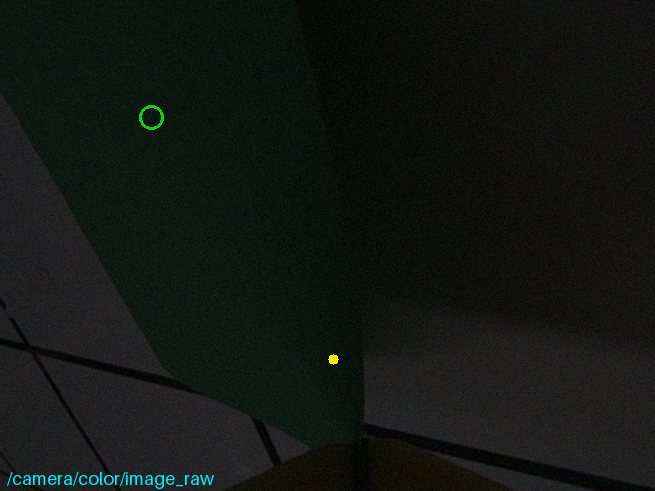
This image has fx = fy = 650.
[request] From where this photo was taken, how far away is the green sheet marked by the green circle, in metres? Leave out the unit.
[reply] 0.104
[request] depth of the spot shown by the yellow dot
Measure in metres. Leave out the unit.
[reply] 0.105
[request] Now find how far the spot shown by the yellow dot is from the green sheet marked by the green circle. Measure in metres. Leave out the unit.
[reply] 0.049
